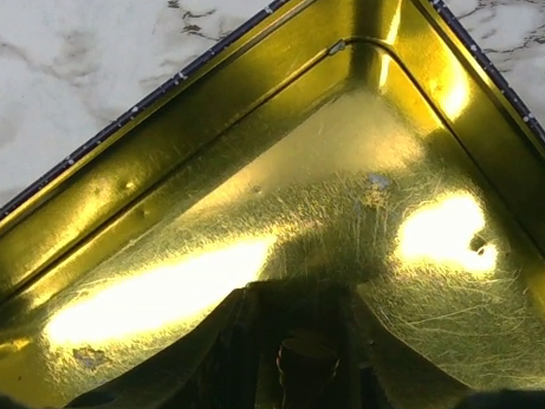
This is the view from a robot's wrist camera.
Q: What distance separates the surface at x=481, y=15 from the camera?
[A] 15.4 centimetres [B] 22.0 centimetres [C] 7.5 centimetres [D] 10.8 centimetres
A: [A] 15.4 centimetres
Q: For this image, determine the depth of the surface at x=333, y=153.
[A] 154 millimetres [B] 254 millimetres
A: [A] 154 millimetres
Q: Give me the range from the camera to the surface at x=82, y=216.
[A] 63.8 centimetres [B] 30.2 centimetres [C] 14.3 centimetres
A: [C] 14.3 centimetres
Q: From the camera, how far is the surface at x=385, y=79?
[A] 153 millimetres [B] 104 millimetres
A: [A] 153 millimetres
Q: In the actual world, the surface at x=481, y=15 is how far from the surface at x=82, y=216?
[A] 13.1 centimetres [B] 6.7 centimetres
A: [A] 13.1 centimetres
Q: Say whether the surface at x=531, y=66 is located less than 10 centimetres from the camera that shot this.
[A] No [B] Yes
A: [A] No
